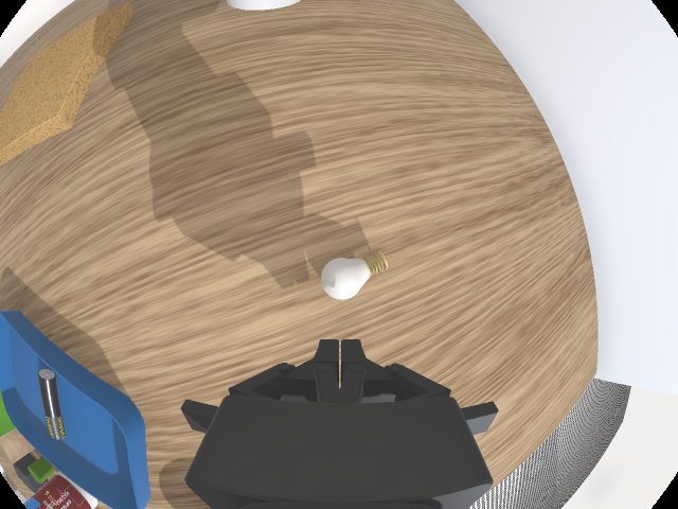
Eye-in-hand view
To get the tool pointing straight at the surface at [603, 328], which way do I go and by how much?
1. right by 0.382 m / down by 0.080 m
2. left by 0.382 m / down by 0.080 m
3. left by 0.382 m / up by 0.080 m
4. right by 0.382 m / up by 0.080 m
1.
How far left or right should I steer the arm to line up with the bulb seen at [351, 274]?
right by 0.006 m
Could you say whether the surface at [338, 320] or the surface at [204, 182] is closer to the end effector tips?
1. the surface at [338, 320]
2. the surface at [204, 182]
1.
